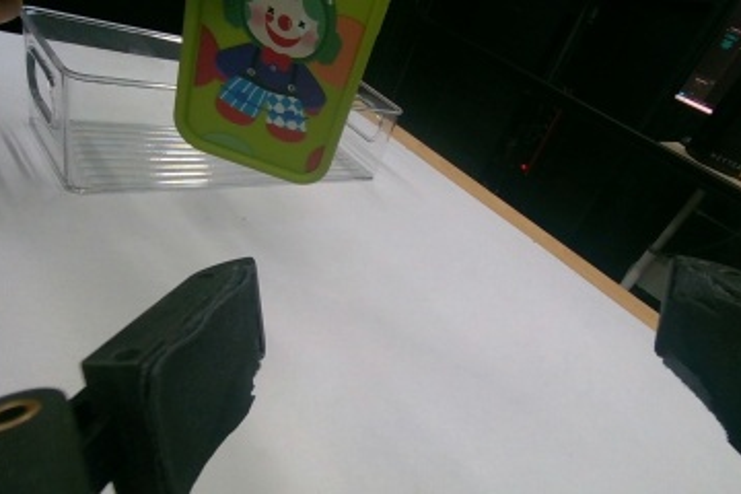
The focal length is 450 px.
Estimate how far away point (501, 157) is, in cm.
183.8
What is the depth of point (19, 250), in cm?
21.6
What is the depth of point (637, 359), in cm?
36.2
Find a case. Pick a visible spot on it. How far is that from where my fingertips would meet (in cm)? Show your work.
Where the fingertips would meet: at (456, 272), depth ≈ 11.2 cm
Case: at (278, 71), depth ≈ 12.4 cm
Forward = object depth - fingertip depth = 12.4 - 11.2 = 1.2 cm
Right of the fingertips ≈ -4.8 cm
Down from the fingertips ≈ -5.5 cm
Straight-line distance = √(forward² + right² + down²) = √(1.2² + (-4.8)² + (-5.5)²) = 7.4 cm
